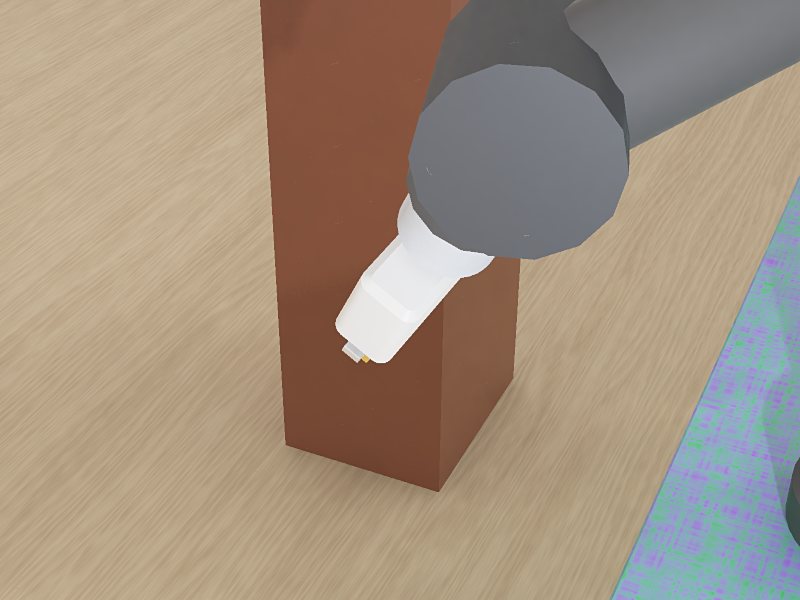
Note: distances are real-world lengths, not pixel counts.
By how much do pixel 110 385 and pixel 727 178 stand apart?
4.461ft

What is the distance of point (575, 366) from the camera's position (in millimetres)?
2232

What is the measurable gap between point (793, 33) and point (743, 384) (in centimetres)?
44.1

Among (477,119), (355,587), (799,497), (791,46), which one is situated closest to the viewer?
(477,119)

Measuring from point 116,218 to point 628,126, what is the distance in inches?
84.89

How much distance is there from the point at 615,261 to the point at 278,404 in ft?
2.43

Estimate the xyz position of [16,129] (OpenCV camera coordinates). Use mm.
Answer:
(-851, -378, 2968)

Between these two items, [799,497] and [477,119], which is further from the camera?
[799,497]

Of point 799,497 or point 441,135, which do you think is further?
point 799,497

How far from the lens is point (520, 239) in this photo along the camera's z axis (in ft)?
1.92

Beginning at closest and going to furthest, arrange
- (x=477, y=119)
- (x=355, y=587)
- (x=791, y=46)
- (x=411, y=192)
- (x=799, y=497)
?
1. (x=477, y=119)
2. (x=791, y=46)
3. (x=411, y=192)
4. (x=799, y=497)
5. (x=355, y=587)

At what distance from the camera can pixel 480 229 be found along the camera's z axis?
0.59 m

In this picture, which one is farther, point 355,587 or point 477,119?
point 355,587

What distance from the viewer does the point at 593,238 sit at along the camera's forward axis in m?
2.58

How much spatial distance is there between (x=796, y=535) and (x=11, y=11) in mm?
3138

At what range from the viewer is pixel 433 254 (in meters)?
0.68

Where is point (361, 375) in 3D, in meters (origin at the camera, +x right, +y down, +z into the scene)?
(-0.055, 0.108, 1.911)

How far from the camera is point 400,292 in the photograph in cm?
68.4

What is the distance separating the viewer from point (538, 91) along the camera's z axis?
21.52 inches

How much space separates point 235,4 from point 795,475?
2.98 m

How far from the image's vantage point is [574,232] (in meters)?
0.58

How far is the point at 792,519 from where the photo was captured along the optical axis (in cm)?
84.7

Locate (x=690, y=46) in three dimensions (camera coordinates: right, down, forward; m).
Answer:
(0.126, -0.110, 0.580)
